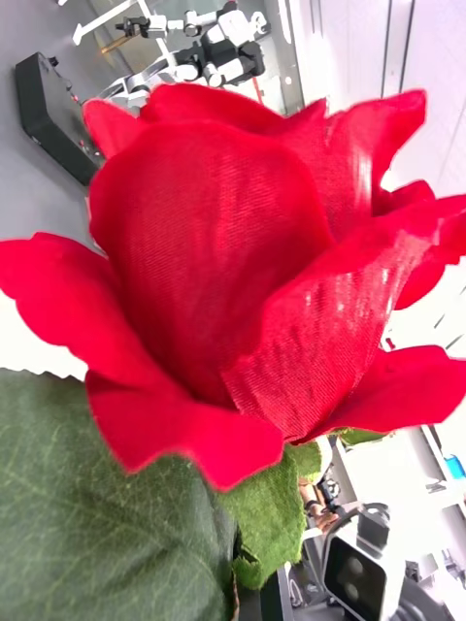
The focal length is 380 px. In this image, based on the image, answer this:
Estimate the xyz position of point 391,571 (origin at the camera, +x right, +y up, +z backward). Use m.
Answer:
(0.094, -0.153, -0.220)

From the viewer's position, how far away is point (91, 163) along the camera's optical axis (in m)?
2.447

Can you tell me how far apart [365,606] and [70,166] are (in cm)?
270.0

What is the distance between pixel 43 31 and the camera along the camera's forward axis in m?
2.950

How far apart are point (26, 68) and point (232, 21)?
1.301 metres

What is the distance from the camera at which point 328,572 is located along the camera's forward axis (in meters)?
0.246

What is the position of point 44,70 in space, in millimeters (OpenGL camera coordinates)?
(-1125, 1452, -2267)

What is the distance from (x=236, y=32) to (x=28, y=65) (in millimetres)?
1288

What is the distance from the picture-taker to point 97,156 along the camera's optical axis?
2.555 meters

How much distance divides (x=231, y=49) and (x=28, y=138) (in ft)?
4.360

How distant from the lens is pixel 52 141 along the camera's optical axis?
7.364 feet

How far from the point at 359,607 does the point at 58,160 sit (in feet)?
8.764

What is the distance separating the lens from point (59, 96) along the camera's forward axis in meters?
2.335

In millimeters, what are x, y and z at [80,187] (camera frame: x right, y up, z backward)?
(-1018, 833, -2558)

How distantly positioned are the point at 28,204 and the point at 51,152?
555mm

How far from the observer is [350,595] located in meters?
0.232

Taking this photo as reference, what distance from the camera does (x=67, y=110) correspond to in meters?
2.381

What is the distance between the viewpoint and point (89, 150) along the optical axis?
246.5cm
